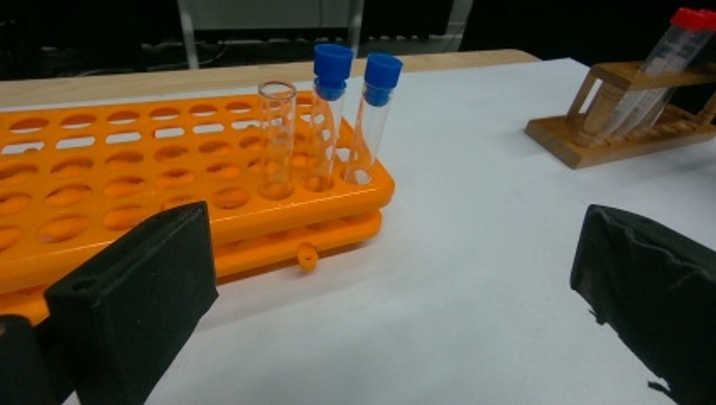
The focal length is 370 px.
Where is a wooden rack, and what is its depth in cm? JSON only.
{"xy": [568, 135], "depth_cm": 35.2}
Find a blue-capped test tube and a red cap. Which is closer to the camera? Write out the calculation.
Blue-capped test tube: at (331, 54), depth ≈ 14.8 cm
Red cap: at (689, 19), depth ≈ 27.7 cm
Depths: 14.8 < 27.7
Closer: blue-capped test tube
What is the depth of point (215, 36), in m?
1.94
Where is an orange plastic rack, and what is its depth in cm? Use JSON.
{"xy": [105, 164], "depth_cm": 18.6}
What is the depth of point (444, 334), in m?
0.19
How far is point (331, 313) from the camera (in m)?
0.19
